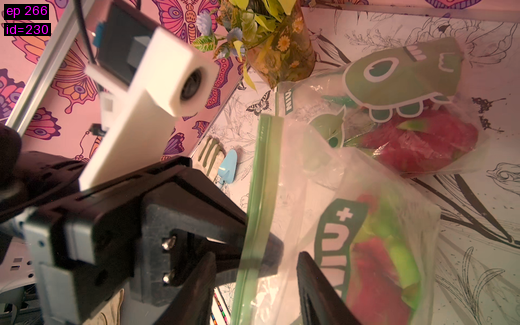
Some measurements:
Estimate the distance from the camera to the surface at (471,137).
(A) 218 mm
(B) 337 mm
(A) 218 mm
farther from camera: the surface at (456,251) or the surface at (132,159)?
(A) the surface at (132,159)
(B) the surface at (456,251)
(B) the surface at (456,251)
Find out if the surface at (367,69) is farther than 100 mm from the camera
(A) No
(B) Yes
(B) Yes
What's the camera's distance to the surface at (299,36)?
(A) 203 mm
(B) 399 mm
(B) 399 mm
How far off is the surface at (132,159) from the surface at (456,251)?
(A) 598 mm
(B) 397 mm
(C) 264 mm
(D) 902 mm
(B) 397 mm
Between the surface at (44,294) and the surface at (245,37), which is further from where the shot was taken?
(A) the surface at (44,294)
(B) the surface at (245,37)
(B) the surface at (245,37)
